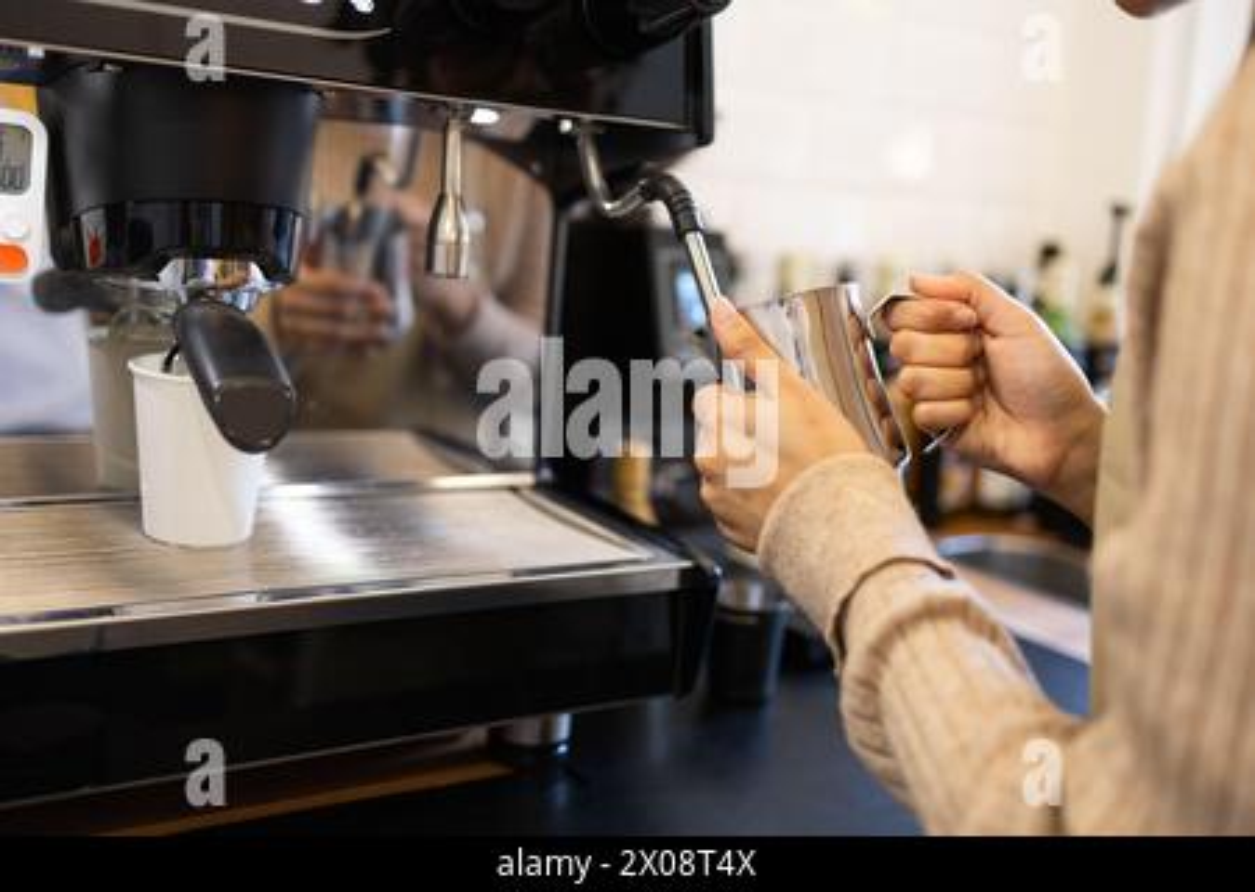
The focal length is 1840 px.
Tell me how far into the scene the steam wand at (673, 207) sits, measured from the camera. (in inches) Relative to the camera, the steam wand at (673, 207) sits at a depth of 39.7in.
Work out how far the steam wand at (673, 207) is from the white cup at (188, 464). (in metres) The 3D distance between the steam wand at (673, 207) and the white cup at (188, 464) comes to 0.304m.
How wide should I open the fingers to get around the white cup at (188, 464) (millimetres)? The white cup at (188, 464) is roughly 70mm across.
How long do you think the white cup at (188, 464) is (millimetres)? In real life, the white cup at (188, 464) is about 113mm long.
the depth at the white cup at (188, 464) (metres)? In this image, the depth of the white cup at (188, 464) is roughly 1.019m.
